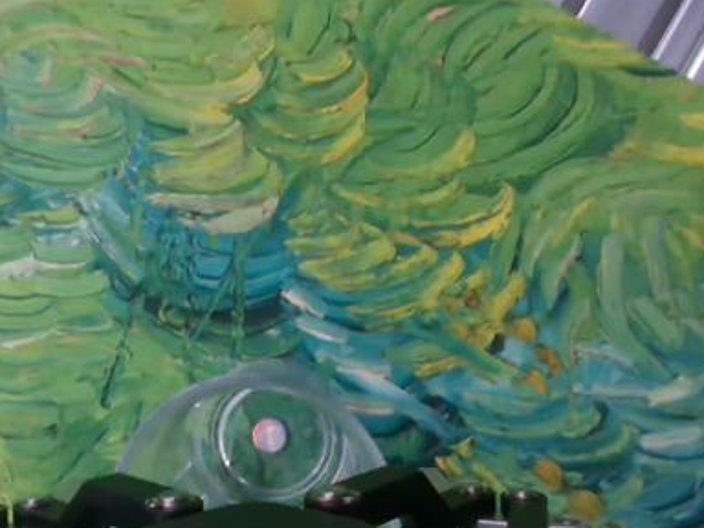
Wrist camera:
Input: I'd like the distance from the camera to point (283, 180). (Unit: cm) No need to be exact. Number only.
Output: 36
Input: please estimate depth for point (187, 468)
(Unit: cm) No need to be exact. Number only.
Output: 34
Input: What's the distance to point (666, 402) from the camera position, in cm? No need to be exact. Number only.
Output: 37
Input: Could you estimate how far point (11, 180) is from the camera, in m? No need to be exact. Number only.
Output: 0.35
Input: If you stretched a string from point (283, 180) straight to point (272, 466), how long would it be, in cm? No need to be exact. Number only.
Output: 12
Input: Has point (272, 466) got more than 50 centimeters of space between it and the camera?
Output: Nope.
